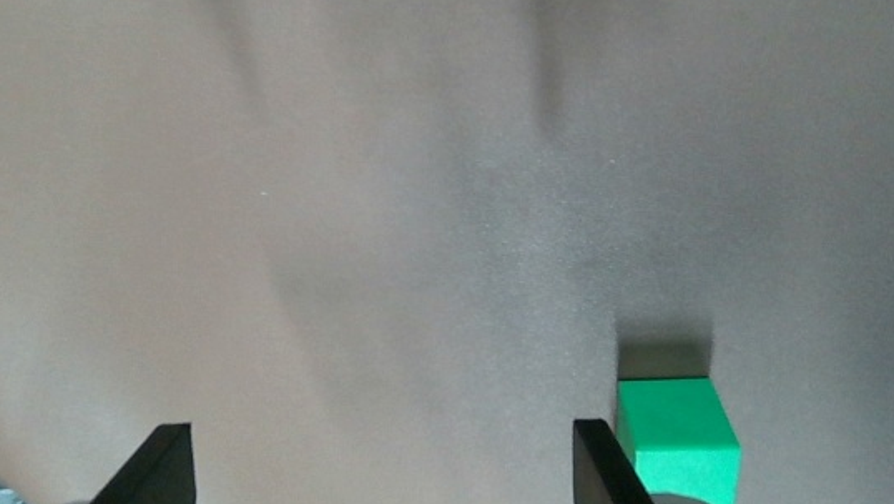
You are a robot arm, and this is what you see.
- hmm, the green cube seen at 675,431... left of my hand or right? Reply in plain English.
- Relative to the gripper, the green cube seen at 675,431 is on the right.
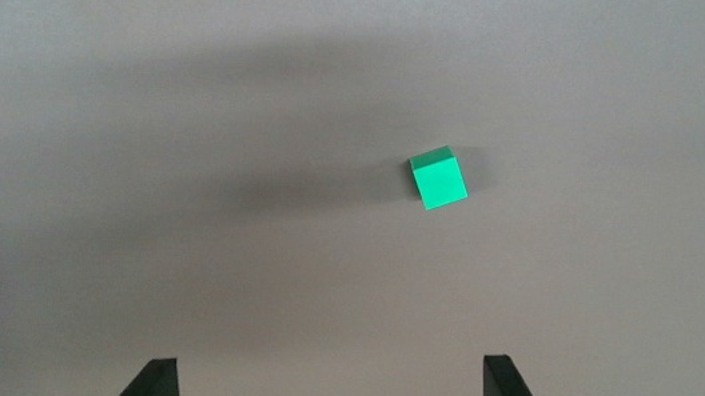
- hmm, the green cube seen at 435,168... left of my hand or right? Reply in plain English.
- Relative to the gripper, the green cube seen at 435,168 is on the right.
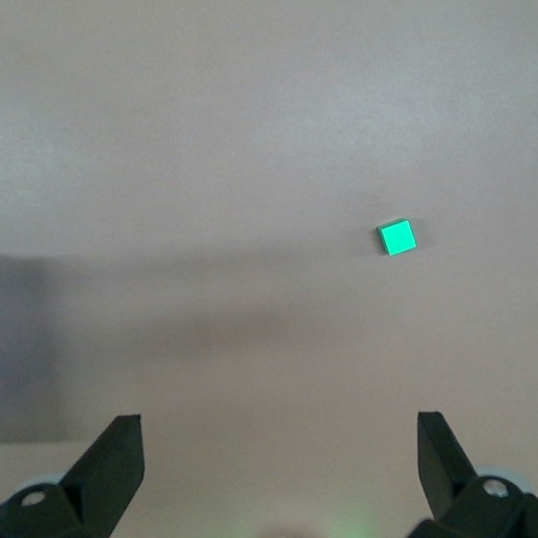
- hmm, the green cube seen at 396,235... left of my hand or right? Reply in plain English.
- Relative to the gripper, the green cube seen at 396,235 is on the right.
